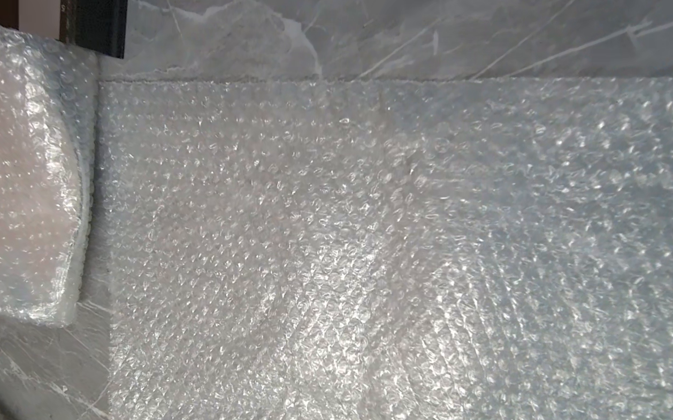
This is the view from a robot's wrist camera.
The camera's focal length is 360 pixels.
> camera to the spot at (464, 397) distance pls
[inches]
Approx. 9.0 in
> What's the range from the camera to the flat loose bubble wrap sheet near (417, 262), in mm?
Approx. 227 mm
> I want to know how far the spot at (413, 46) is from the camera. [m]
Approx. 0.215 m
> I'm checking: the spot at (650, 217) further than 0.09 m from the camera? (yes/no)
Yes
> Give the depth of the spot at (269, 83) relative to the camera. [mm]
Approx. 238 mm
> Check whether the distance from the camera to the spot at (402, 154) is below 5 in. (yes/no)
No
